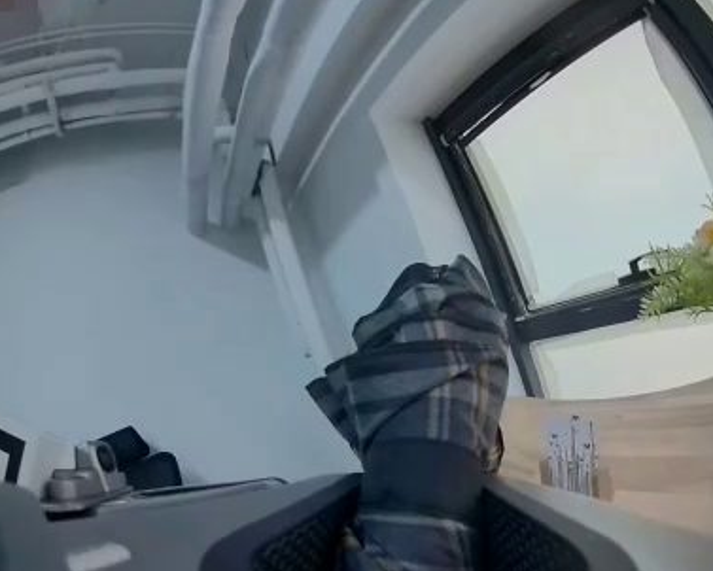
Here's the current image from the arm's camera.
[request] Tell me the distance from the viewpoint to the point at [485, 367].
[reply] 9.4 centimeters
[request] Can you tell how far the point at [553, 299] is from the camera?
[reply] 82.7 centimeters
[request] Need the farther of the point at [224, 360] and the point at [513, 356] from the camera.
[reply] The point at [224, 360]
